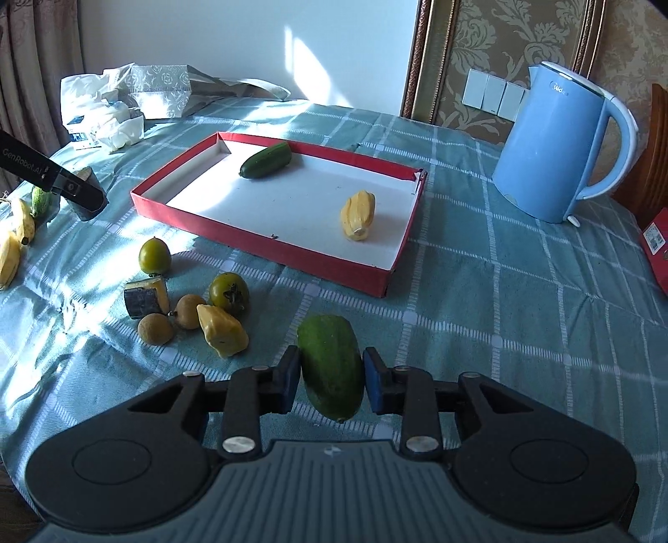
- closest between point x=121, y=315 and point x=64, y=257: Point x=121, y=315
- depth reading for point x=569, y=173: 34 centimetres
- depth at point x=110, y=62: 74 centimetres
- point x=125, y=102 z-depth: 51 centimetres
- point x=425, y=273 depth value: 30 centimetres
